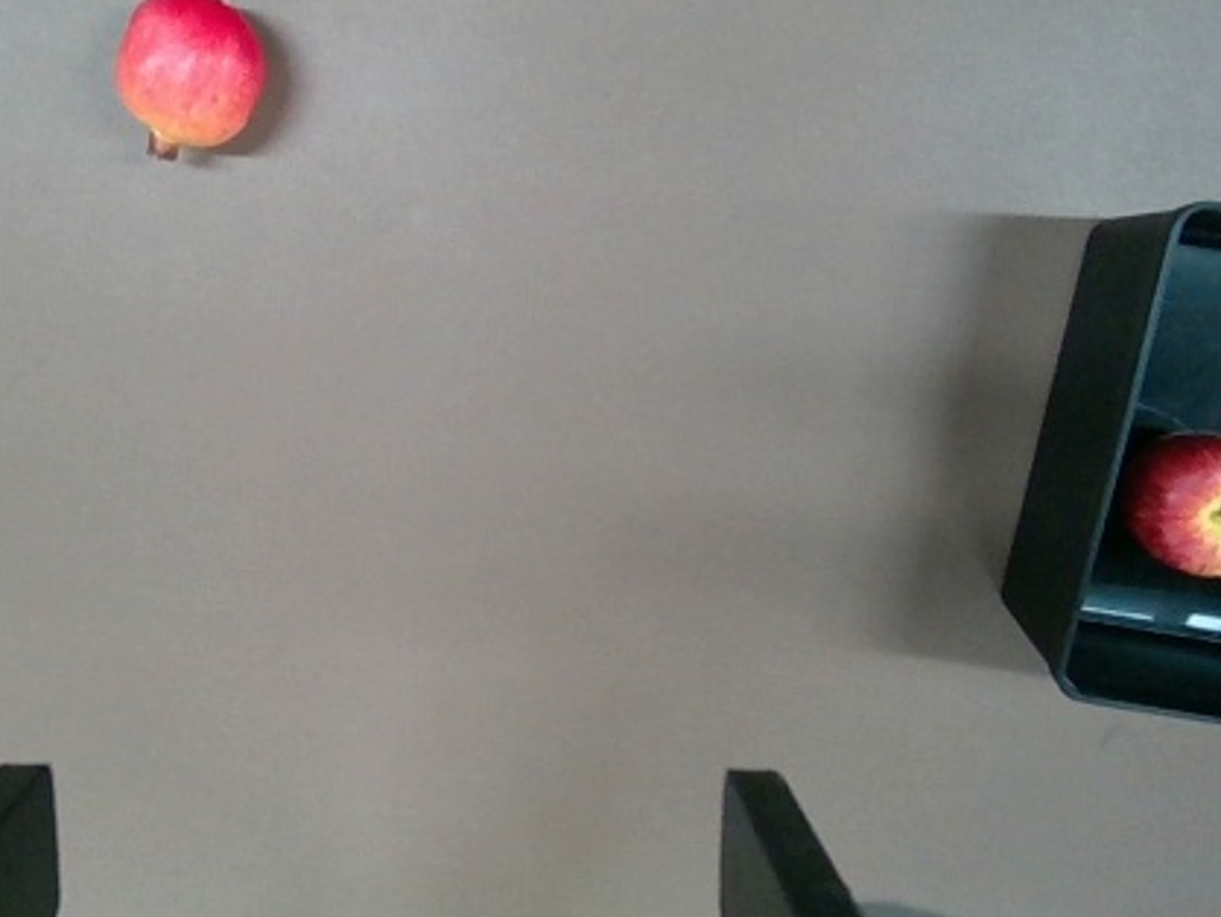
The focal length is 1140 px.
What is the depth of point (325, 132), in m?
0.63
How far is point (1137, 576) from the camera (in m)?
0.63
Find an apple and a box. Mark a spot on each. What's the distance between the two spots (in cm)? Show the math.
Apple: pixel (1210, 506), depth: about 55.8 cm
Box: pixel (1085, 454), depth: about 55.6 cm
Offset across the image: about 6.9 cm
Depth offset = 55.8 - 55.6 = 0.2 cm
Distance = sqrt(offset across the image^2 + depth offset^2) = sqrt(6.9^2 + 0.2^2) = 6.9 cm
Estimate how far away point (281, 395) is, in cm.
65.9
